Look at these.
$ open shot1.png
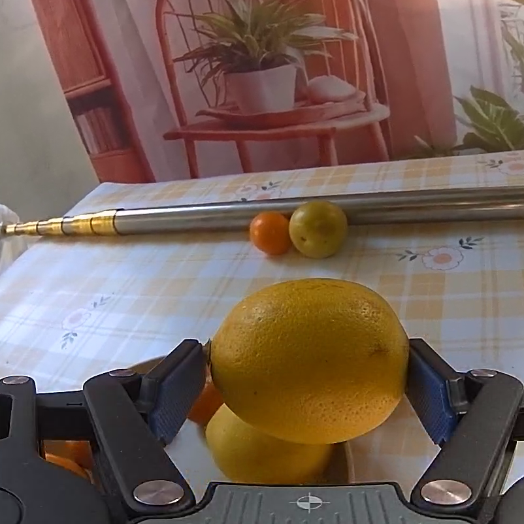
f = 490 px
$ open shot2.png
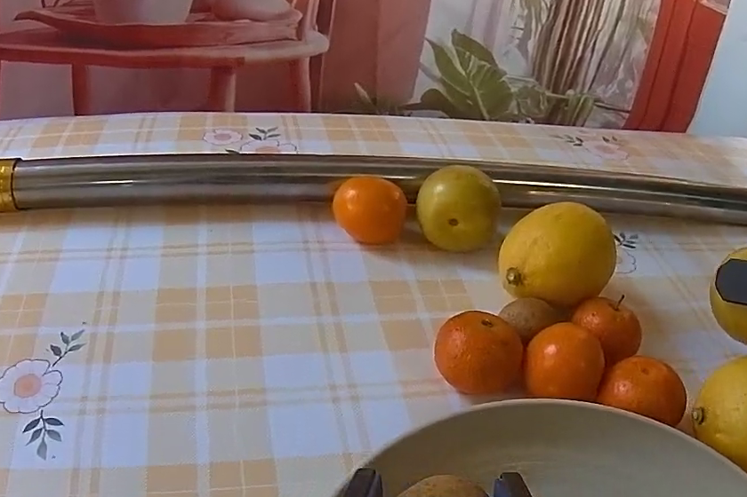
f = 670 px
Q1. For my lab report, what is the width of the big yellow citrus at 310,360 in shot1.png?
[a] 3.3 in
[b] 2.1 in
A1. [b] 2.1 in

